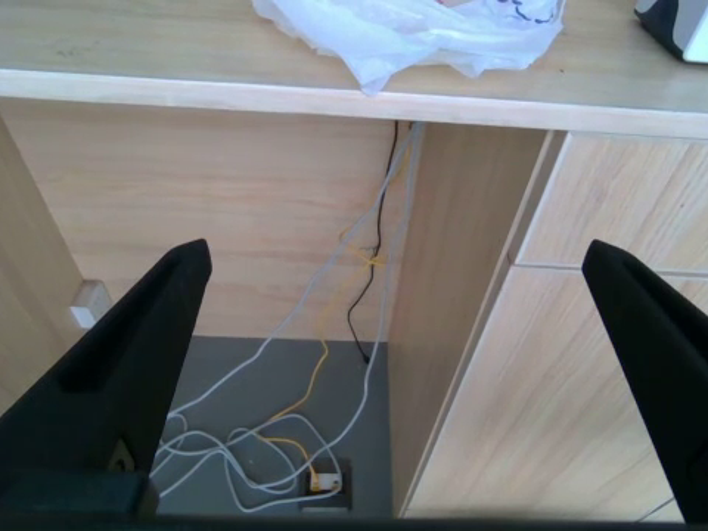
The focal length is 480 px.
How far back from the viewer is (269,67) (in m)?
0.339

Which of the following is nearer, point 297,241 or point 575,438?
point 575,438

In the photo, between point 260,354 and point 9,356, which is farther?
point 260,354

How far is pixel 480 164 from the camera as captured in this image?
536 millimetres

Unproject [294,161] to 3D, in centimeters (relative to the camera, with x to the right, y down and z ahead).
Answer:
(-11.5, -20.2, 95.8)

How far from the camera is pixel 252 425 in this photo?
1.190 meters

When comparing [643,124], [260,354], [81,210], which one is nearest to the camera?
[643,124]

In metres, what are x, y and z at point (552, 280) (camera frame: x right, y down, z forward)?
(0.186, 0.015, 0.453)

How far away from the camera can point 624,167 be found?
1.192 feet

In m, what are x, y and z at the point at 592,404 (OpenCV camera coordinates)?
(0.306, 0.179, 0.616)

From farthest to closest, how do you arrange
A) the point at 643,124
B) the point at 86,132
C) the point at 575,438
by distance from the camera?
the point at 86,132 → the point at 575,438 → the point at 643,124

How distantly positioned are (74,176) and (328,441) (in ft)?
2.633

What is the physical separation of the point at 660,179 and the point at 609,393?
0.330 m

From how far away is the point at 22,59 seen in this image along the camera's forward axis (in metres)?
0.327

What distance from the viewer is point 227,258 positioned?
3.763ft

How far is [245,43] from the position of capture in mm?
368

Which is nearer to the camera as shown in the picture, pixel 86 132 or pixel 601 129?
pixel 601 129

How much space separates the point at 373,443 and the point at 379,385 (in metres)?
0.150

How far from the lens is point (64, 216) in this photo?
1070 millimetres

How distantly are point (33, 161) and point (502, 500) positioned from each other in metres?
1.094

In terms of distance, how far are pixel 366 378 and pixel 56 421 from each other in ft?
4.034

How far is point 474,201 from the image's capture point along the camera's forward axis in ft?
1.802

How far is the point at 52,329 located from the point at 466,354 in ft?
3.110
